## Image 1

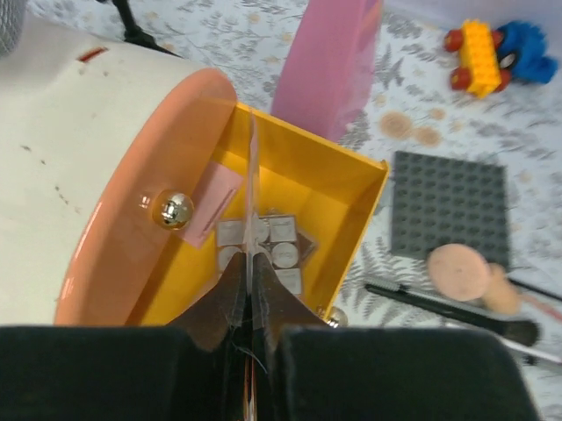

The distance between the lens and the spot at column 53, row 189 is 16.0 cm.
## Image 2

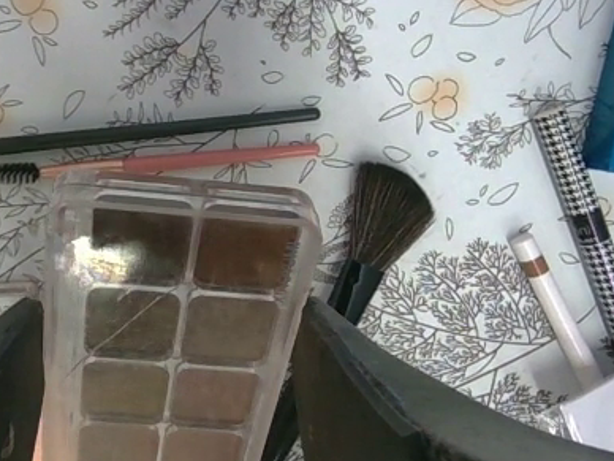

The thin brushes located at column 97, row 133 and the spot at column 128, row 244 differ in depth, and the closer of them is the spot at column 128, row 244.
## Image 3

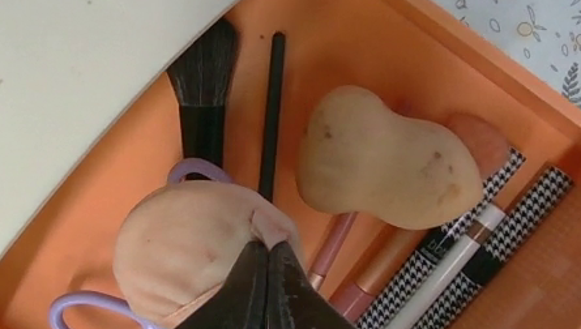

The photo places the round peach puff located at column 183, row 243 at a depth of 14.2 cm.
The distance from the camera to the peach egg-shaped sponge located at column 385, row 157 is 15.8 cm.
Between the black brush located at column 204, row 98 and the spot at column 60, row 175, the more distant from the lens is the black brush located at column 204, row 98.
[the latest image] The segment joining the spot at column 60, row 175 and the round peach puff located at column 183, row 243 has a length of 3.5 cm.
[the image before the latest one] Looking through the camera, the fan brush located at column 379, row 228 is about 24.0 cm away.
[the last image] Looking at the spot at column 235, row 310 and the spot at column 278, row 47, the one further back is the spot at column 278, row 47.
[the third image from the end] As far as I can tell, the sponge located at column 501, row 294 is 38.5 cm from the camera.
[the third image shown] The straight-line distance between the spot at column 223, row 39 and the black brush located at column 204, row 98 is 2.0 cm.
